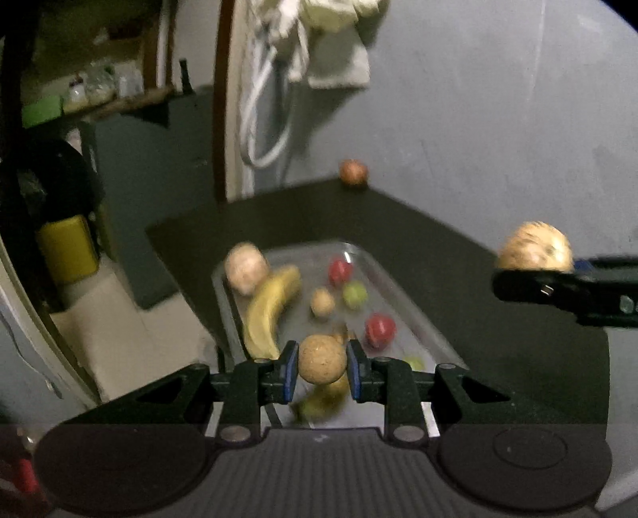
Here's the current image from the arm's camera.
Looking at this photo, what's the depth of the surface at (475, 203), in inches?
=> Close to 19.7 inches.
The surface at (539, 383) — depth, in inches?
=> I'd estimate 10.6 inches.
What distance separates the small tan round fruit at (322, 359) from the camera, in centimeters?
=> I'd estimate 13.7 centimeters.
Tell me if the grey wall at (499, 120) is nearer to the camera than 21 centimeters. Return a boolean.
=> False
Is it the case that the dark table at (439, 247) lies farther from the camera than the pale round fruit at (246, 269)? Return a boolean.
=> True
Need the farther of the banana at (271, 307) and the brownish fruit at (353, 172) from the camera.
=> The brownish fruit.
